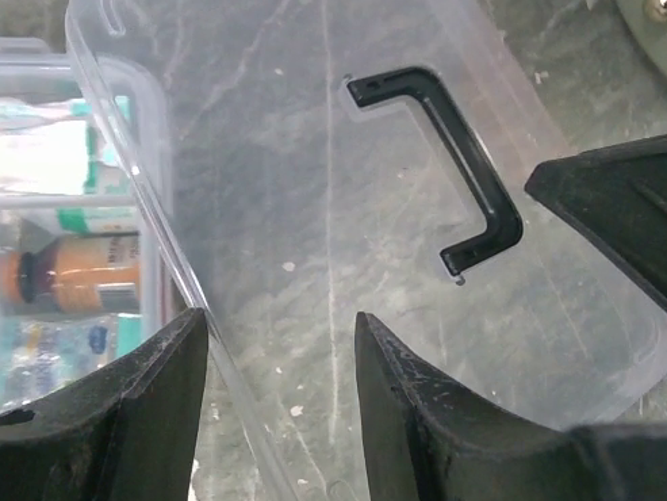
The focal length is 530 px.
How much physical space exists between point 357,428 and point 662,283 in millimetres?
228

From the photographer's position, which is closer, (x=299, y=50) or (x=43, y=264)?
(x=43, y=264)

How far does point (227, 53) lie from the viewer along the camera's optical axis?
35.3 cm

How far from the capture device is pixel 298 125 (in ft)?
1.175

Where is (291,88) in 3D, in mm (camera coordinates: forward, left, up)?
(359, 29, 109)

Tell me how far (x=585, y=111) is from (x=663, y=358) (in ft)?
0.623

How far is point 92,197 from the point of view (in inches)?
8.59

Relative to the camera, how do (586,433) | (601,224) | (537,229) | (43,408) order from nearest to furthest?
(586,433) < (43,408) < (601,224) < (537,229)

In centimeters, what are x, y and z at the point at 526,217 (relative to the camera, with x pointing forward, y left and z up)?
(38.3, -13.7, 2.3)

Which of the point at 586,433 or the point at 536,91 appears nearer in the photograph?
the point at 586,433

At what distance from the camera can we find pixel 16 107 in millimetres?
220

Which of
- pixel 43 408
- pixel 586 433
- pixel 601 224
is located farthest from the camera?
pixel 601 224

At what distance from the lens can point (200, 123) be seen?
34.6 centimetres

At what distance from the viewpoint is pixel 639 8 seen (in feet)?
1.221

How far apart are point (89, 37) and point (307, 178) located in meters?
0.168

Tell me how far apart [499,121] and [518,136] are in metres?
0.018

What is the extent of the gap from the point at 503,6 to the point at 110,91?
0.297m

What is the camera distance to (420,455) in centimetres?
7.7

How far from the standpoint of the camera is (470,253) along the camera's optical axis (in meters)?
0.190

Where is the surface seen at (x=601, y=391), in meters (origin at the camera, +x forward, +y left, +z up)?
(0.385, -0.192, -0.102)

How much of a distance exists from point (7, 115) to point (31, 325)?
0.401 ft

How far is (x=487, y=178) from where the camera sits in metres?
0.198

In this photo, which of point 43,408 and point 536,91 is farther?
point 536,91
